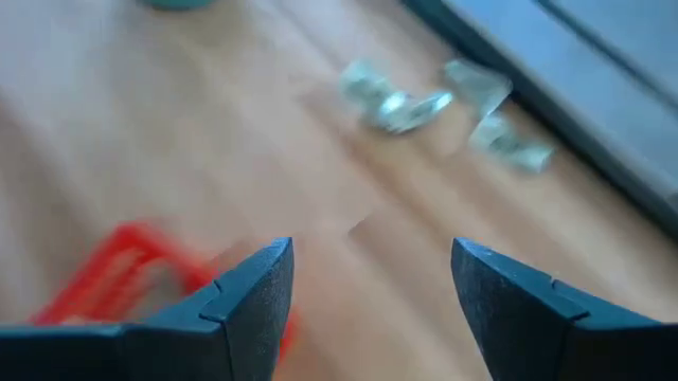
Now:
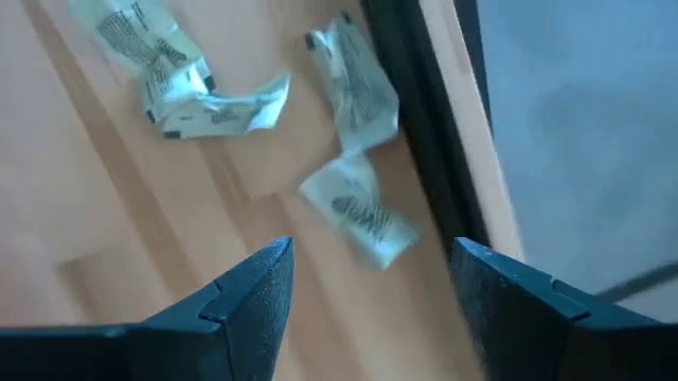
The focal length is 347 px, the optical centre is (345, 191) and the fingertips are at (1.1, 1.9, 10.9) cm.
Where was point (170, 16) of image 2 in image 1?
[377, 77]
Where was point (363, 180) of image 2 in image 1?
[503, 124]
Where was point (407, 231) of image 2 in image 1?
[543, 146]
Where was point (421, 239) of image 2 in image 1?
[552, 151]
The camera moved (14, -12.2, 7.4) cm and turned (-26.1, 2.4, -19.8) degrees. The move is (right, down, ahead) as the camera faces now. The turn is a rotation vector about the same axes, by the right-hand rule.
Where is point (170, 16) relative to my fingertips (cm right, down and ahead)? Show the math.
Match in image 1: (377, 77)
Lens distortion: small
With the camera's turn undone = (377, 77) rotated by (26.1, -2.4, 19.8) degrees = (451, -118)
Disparity in x = 451 − 170 = 281 px
Pixels from centre = 451 − 345 = 106 px
Depth = (focal length × move right − pixels from centre × move ahead) / disparity = (347 × 14 − 106 × 7.4) / 281 = (4858 − 784.4) / 281 = 4073.6 / 281 = 14.5 cm
Right of the camera ≈ -7.5 cm
Down from the camera ≈ -7.4 cm
From the fingertips = (right, down, depth) − fingertips = (-7.5, -7.4, 14.5) − (1.1, 1.9, 10.9) = (-8.6, -9.3, 3.6) cm
Between the fingers? no
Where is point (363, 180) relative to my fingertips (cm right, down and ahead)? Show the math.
Match in image 1: (503, 124)
Lens distortion: small
With the camera's turn undone = (503, 124) rotated by (26.1, -2.4, 19.8) degrees = (557, 9)
Disparity in x = 557 − 363 = 194 px
Pixels from centre = 557 − 345 = 212 px
Depth = (focal length × move right − pixels from centre × move ahead) / disparity = (347 × 14 − 212 × 7.4) / 194 = (4858 − 1568.8) / 194 = 3289.2 / 194 = 17.0 cm
Right of the camera = (x − centre x) × depth / focal length = (363 − 345) × 17.0 / 347 = 0.9 cm
Down from the camera = (y − centre y) × depth / focal length = (180 − 191) × 17.0 / 347 = -0.5 cm
From the fingertips = (right, down, depth) − fingertips = (0.9, -0.5, 17.0) − (1.1, 1.9, 10.9) = (-0.2, -2.4, 6.1) cm
Between the fingers? no
